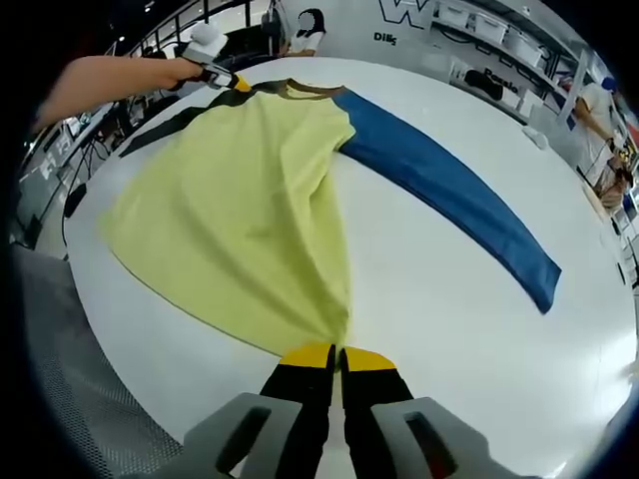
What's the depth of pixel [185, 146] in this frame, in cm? The camera is 21.3 cm from pixel [185, 146].
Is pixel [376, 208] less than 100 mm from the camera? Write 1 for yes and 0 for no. 0
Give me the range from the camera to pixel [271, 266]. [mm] That's 132 mm.
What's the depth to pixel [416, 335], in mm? Close to 122 mm.
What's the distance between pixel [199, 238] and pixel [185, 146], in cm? Roughly 18.3 cm in a straight line.
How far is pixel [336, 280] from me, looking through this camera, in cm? It's 13.3 cm away.
